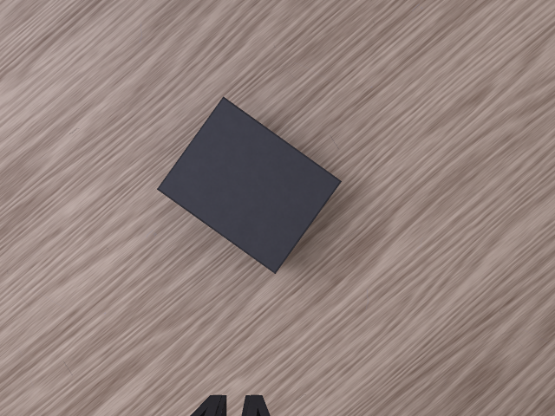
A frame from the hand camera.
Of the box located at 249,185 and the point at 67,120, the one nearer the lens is the box located at 249,185.
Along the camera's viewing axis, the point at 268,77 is 28 centimetres out.
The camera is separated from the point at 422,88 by 28 centimetres.
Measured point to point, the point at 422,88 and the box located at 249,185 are 10 centimetres apart.
